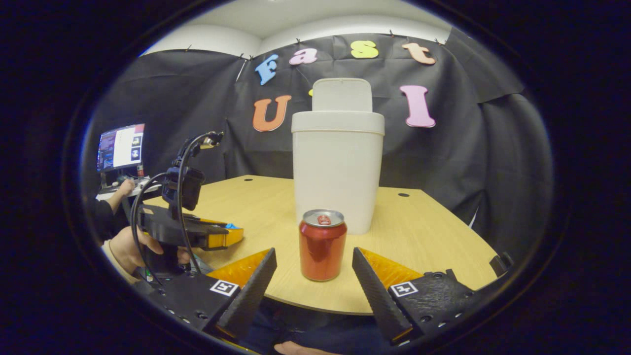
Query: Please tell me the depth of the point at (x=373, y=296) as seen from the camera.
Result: 7.4 centimetres or so.
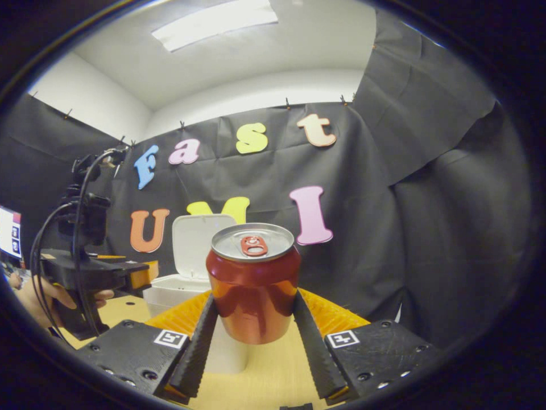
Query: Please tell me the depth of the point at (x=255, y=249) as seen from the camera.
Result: 10.4 centimetres or so.
